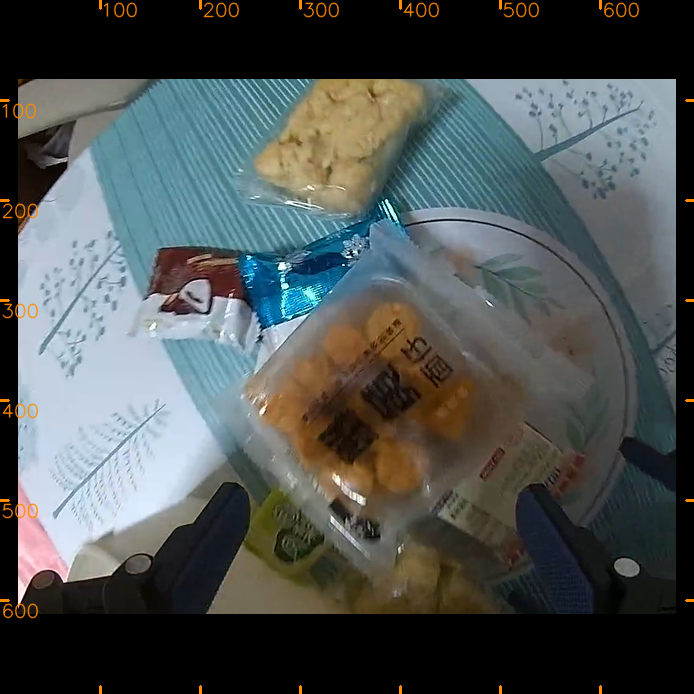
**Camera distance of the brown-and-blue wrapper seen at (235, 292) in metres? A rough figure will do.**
0.17

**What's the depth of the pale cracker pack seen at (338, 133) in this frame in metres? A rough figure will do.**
0.16

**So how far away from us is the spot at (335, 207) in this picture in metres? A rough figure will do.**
0.16

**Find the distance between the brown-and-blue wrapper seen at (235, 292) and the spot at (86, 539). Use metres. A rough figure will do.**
0.22

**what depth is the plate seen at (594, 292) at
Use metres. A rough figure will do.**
0.17

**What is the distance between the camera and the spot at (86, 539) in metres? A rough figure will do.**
0.20

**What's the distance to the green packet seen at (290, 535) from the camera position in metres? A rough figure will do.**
0.17

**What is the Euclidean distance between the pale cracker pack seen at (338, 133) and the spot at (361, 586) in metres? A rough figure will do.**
0.22

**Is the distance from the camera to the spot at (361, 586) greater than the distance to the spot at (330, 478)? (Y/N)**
Y

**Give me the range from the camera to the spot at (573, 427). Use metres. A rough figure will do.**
0.17

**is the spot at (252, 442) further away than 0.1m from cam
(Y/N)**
Y

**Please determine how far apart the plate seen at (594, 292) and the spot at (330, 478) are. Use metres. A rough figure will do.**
0.16

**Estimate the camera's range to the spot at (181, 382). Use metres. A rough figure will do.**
0.19

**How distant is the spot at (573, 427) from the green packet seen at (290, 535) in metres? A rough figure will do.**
0.15

